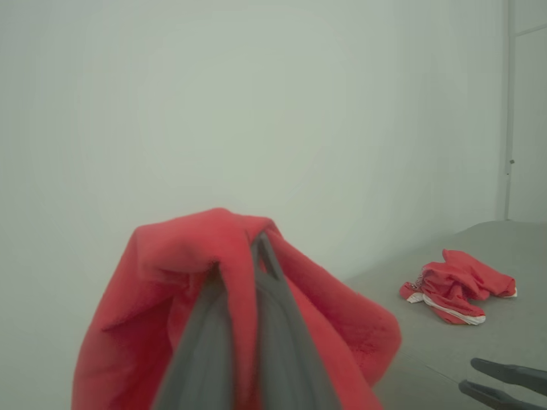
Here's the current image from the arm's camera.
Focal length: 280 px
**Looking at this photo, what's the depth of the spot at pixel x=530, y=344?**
The camera is 17.2 inches from the spot at pixel x=530, y=344.

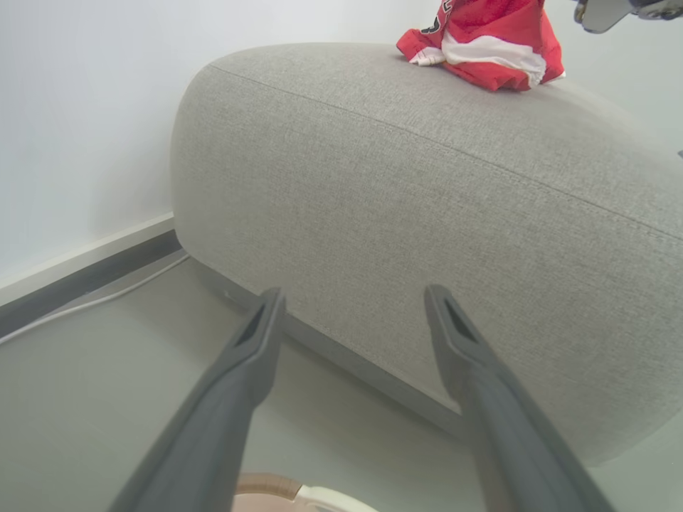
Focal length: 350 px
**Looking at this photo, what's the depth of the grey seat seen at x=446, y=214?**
The camera is 10.0 inches from the grey seat seen at x=446, y=214.

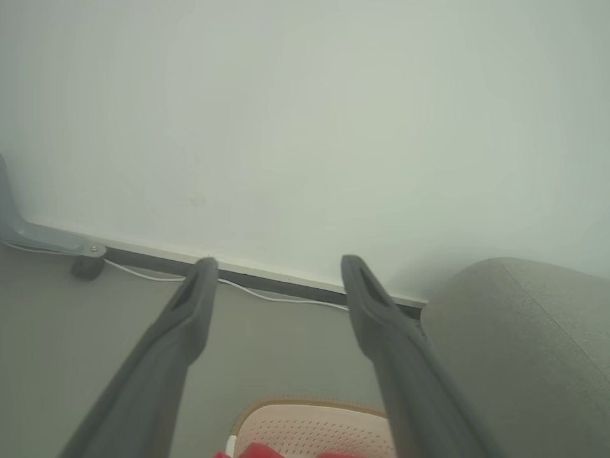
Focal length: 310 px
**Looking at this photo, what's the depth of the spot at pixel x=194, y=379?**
The camera is 21.6 inches from the spot at pixel x=194, y=379.

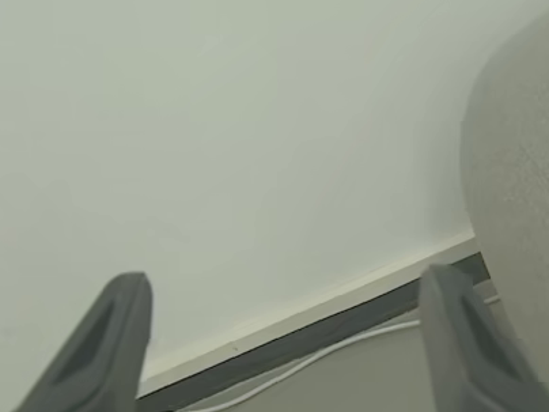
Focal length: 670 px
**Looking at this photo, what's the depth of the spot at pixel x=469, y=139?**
The camera is 18.5 inches from the spot at pixel x=469, y=139.

